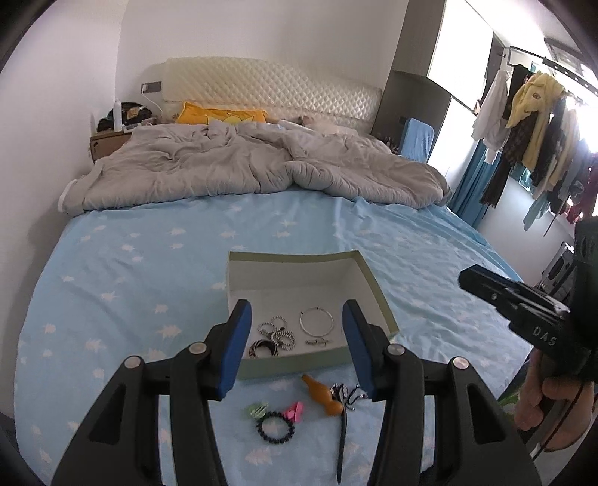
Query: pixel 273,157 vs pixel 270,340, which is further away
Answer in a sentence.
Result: That's pixel 273,157.
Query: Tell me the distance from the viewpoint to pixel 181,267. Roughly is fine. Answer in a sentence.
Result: I'd estimate 0.44m.
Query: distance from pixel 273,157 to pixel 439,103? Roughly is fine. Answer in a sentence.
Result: I get 1.61m.
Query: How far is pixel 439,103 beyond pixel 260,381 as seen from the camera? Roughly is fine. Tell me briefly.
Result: About 1.04m further away.
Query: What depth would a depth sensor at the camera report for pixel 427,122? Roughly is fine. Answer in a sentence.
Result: Its depth is about 1.50m.
